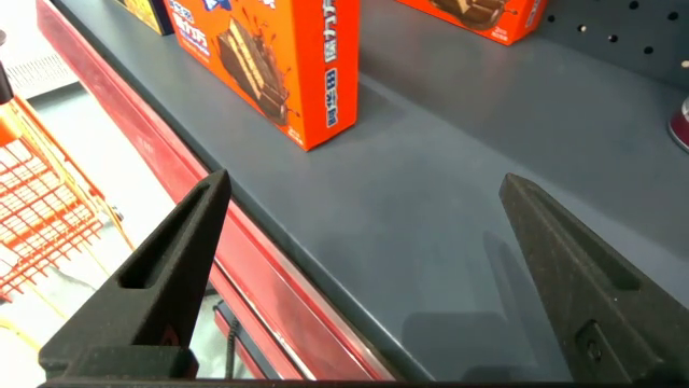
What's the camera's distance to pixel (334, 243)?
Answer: Looking through the camera, pixel (334, 243) is about 15 centimetres away.
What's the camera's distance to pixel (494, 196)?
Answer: Looking through the camera, pixel (494, 196) is about 17 centimetres away.
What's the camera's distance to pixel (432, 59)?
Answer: Looking through the camera, pixel (432, 59) is about 24 centimetres away.
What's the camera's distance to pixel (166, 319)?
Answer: Looking through the camera, pixel (166, 319) is about 7 centimetres away.
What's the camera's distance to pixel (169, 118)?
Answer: Looking through the camera, pixel (169, 118) is about 21 centimetres away.
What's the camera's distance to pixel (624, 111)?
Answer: Looking through the camera, pixel (624, 111) is about 20 centimetres away.
